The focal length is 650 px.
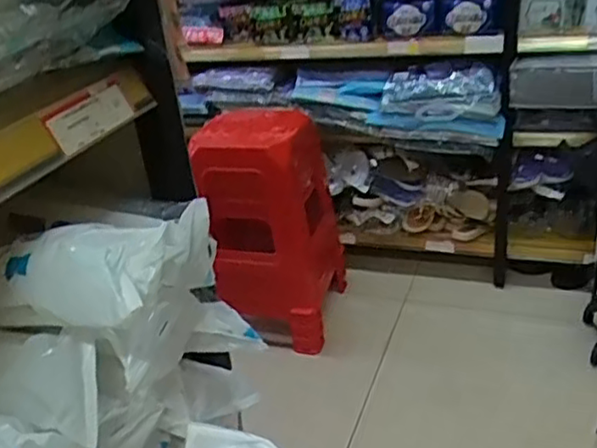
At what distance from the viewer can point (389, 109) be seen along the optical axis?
1.746 m

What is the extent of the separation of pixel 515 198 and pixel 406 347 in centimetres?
53.7

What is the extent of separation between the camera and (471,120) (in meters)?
1.717

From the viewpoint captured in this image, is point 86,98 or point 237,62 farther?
point 237,62

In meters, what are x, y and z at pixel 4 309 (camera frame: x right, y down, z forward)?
(-0.213, 0.062, 0.463)

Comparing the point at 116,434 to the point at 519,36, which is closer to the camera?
the point at 116,434

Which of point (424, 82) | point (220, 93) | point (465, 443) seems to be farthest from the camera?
point (220, 93)

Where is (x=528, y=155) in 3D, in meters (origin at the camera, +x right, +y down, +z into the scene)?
(0.623, -0.185, 1.783)

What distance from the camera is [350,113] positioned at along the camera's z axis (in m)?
1.776

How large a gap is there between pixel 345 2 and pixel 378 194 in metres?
0.603

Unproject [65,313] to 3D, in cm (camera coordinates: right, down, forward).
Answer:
(-15.4, 5.9, 42.3)

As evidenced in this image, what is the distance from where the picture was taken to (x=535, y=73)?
5.240 feet

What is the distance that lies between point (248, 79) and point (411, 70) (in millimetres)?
461

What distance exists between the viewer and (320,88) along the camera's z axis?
178.5 cm

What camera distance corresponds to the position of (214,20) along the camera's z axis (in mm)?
1799

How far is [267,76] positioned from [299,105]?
5.04 inches

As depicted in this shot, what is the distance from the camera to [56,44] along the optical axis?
43.4 centimetres

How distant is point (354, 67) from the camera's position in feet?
5.751

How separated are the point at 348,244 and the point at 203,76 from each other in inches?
27.08

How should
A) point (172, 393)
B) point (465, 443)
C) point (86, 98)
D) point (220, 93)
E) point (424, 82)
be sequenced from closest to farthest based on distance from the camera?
point (86, 98) → point (172, 393) → point (465, 443) → point (424, 82) → point (220, 93)

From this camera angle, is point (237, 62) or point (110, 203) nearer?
point (110, 203)

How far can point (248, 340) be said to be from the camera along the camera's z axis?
59.0 centimetres

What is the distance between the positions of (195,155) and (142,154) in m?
1.043
